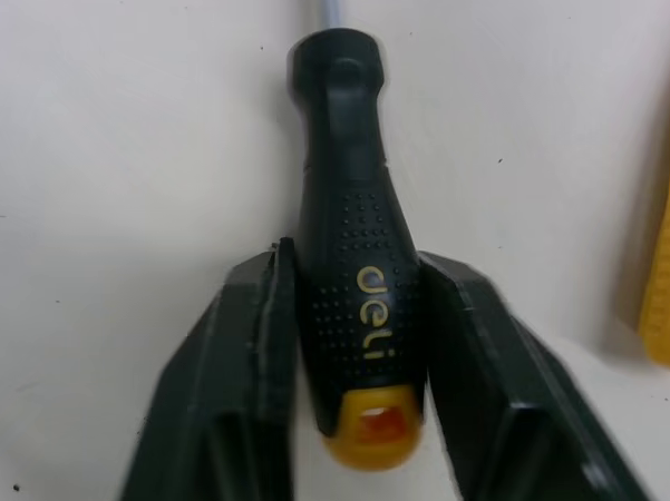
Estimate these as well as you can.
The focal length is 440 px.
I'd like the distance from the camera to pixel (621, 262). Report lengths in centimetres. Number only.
11.2
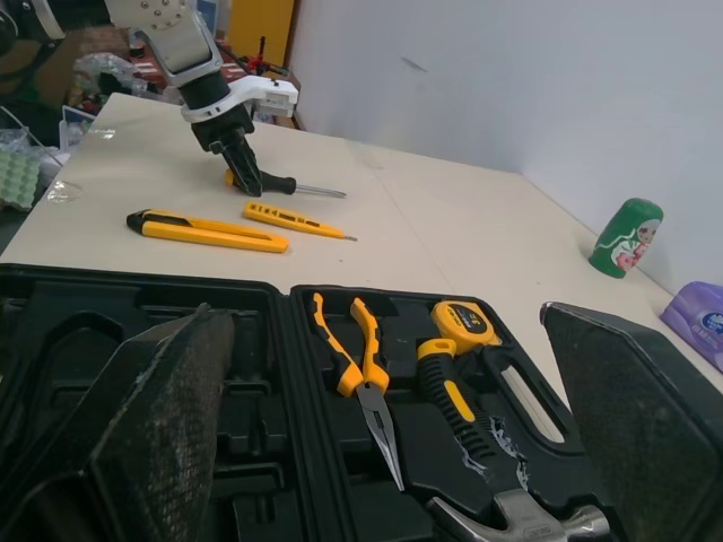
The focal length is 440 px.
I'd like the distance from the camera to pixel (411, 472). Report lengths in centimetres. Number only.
24.3
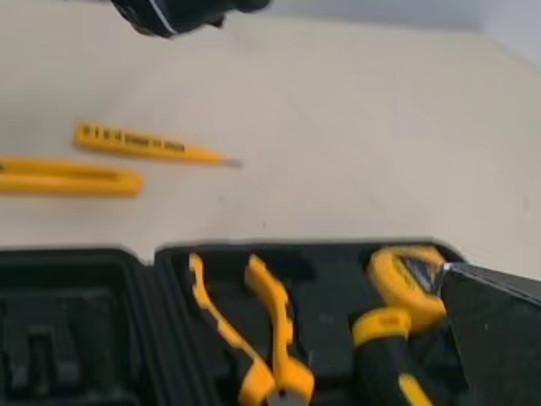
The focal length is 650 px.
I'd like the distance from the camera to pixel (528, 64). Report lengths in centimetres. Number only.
88.9
